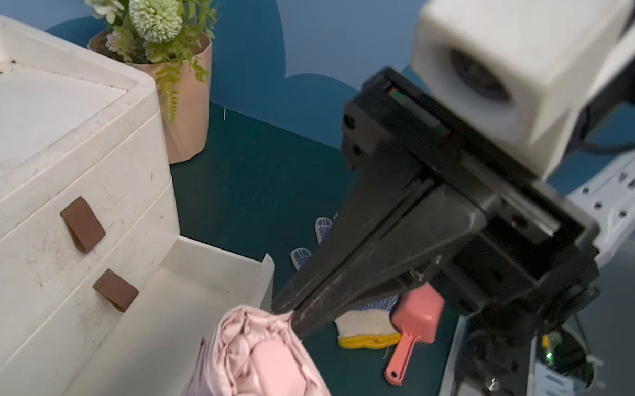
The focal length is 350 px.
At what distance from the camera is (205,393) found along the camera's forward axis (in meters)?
0.093

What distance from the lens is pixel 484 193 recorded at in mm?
128

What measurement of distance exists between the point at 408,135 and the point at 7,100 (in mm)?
302

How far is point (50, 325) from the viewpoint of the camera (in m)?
0.222

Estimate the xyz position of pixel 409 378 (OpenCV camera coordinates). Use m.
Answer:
(0.098, 0.185, 0.392)

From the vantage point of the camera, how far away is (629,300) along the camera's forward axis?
0.534m

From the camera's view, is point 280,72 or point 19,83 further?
point 280,72

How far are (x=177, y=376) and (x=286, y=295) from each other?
0.293 m

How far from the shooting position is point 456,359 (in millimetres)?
418

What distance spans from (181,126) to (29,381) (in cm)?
40.8

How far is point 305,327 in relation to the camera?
12.3 centimetres

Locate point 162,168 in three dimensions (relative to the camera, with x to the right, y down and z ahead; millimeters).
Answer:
(-146, -25, 315)

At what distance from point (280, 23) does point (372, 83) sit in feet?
1.885

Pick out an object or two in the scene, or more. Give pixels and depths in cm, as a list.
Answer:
- umbrella (272,372): 9.7 cm

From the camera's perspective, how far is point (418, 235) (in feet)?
0.403

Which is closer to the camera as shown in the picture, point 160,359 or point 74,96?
point 74,96

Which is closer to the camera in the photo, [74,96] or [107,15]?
[74,96]

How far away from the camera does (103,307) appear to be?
0.903ft
